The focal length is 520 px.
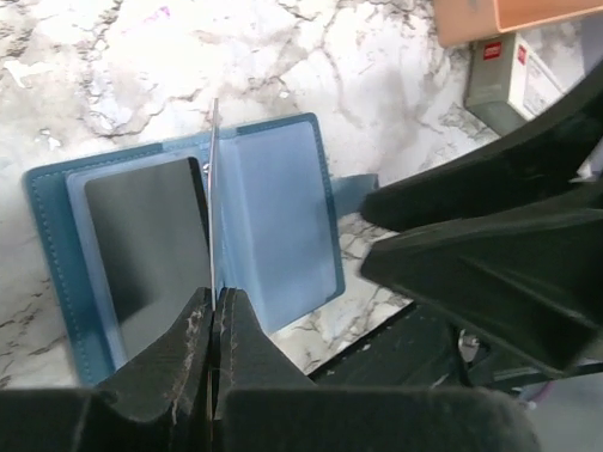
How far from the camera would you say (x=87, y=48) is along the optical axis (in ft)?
0.63

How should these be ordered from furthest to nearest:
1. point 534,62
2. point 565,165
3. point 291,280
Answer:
1. point 534,62
2. point 291,280
3. point 565,165

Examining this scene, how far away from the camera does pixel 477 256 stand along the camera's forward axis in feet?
0.61

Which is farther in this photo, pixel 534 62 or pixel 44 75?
pixel 534 62

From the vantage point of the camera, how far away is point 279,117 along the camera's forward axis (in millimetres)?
267

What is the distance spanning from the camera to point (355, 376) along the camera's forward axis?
1.056 ft

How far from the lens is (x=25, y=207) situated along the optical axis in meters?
0.18

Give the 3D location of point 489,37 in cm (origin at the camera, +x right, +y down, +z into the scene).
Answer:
(12.7, -12.9, 37.0)

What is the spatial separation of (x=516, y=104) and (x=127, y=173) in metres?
0.31

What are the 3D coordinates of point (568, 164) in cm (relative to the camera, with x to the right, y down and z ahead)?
(10.8, -2.5, 22.3)

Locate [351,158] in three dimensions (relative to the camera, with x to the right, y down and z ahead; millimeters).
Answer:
(29, -40, 313)

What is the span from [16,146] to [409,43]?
0.27m

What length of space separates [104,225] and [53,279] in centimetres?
2.7

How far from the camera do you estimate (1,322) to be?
17.0 centimetres

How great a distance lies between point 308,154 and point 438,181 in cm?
7.1

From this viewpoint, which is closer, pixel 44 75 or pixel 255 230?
pixel 44 75

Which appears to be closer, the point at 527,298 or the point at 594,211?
the point at 594,211

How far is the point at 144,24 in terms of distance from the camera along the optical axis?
0.690 ft

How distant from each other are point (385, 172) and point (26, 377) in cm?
24.0

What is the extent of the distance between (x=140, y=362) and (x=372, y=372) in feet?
0.88

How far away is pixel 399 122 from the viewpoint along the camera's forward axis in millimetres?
350

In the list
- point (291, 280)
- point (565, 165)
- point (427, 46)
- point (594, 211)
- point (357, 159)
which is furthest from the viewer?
point (427, 46)

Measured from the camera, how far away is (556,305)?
0.19 m
